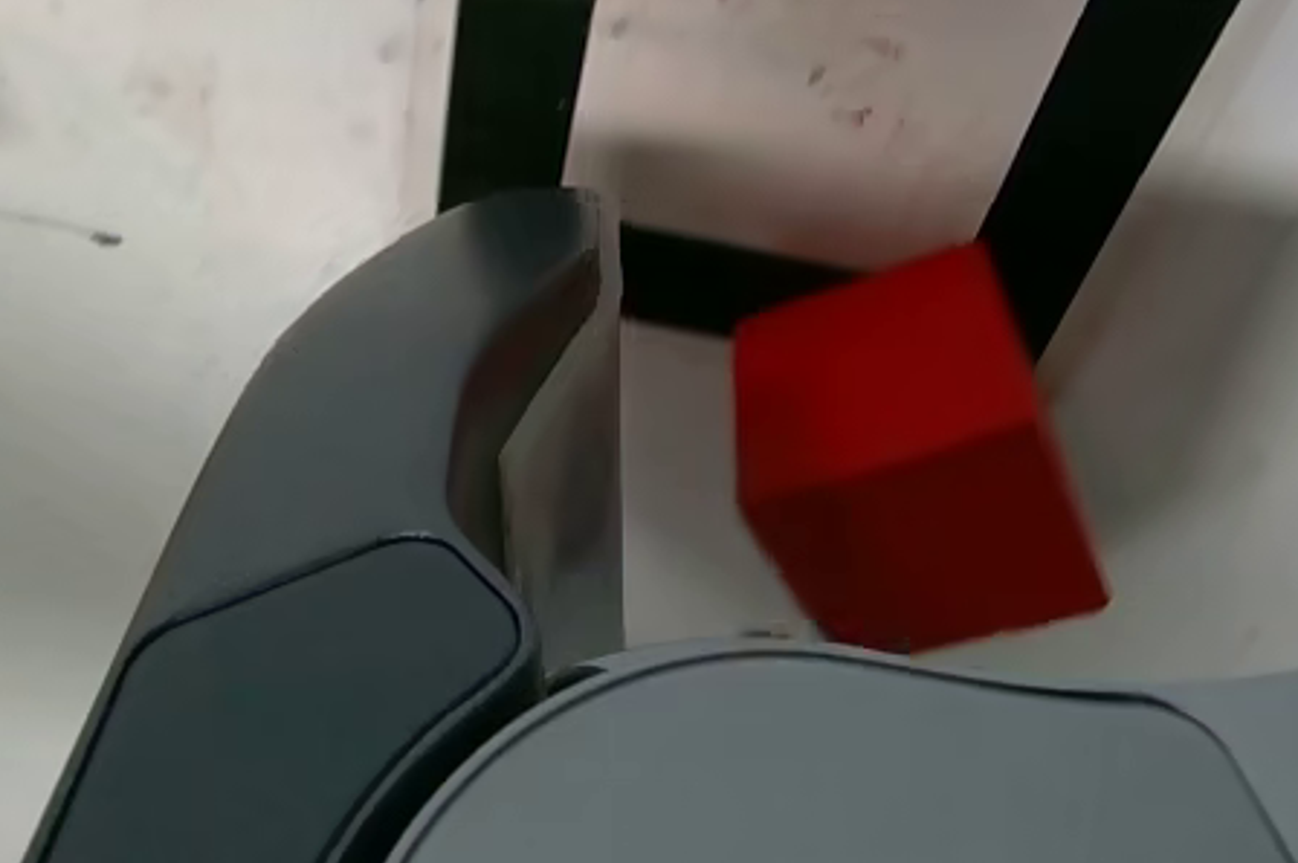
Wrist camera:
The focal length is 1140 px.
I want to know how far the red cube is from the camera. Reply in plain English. The camera is 0.139 meters from the red cube.
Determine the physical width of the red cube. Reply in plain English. Roughly 0.037 meters.
